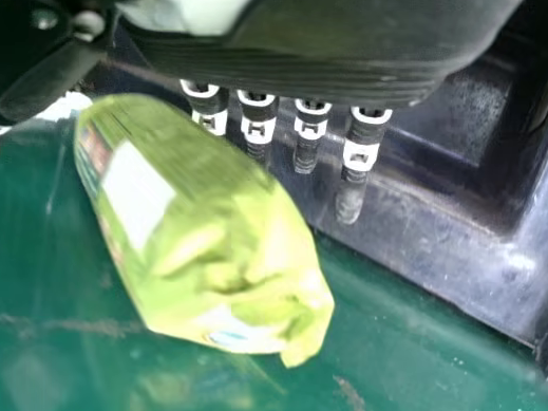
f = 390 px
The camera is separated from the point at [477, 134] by 41.8 cm.
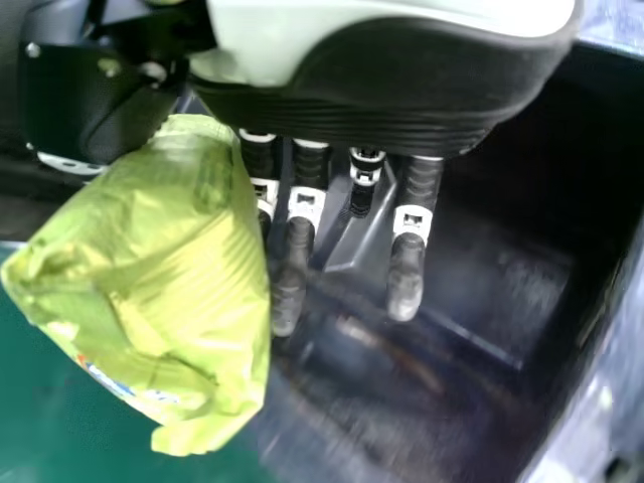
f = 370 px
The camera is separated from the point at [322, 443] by 13.6 cm.
